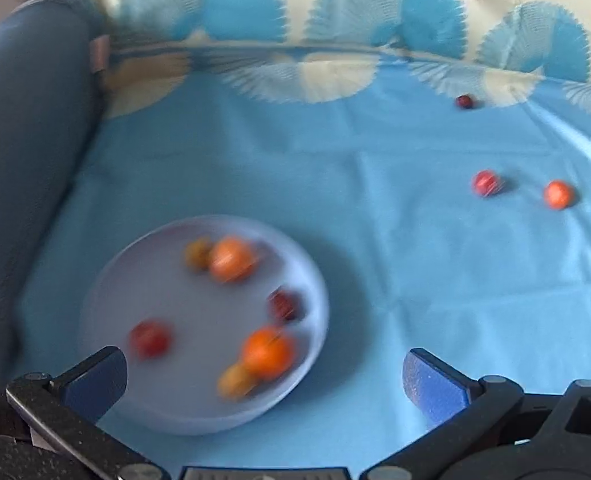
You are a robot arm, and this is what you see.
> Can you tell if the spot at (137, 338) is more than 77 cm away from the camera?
No
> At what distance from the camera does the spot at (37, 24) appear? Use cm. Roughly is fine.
45 cm
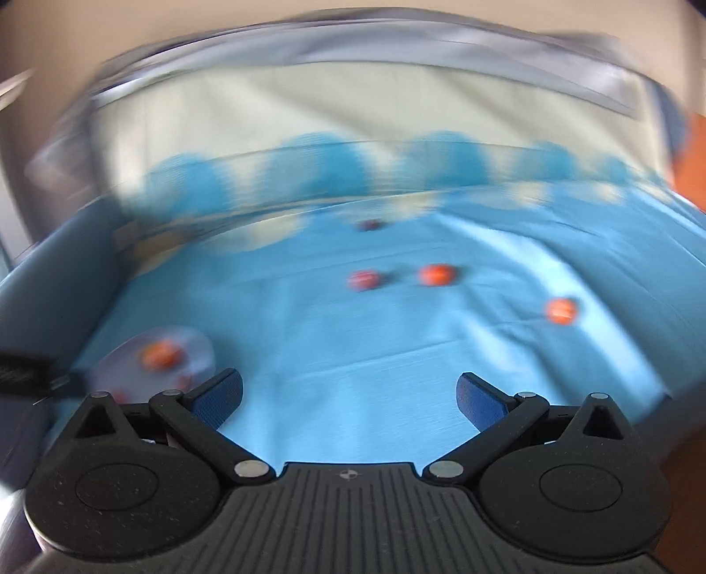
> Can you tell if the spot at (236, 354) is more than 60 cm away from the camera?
No
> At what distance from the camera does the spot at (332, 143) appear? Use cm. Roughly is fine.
64 cm
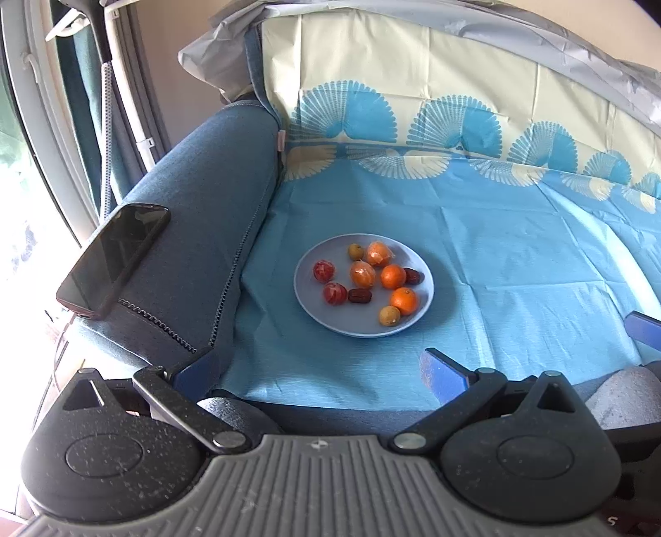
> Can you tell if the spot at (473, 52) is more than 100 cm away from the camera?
No
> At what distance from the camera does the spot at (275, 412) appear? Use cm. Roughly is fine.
32 cm
